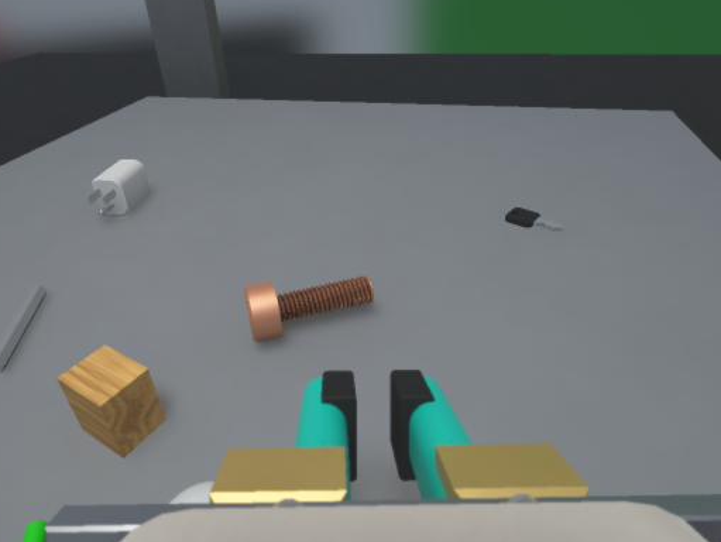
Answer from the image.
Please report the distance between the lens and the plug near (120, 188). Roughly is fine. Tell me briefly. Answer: Depth: 0.38 meters.
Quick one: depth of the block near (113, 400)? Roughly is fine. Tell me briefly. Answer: Estimated at 0.19 meters.
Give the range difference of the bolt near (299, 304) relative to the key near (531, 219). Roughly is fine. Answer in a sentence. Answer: My estimate is -0.10 meters.
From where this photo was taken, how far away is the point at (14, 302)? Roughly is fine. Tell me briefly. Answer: Maybe 0.30 meters.
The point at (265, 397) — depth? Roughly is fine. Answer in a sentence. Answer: The camera is 0.23 meters from the point at (265, 397).
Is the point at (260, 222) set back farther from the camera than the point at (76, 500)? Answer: Yes.
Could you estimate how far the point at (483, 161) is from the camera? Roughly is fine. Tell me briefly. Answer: Somewhere near 0.46 meters.
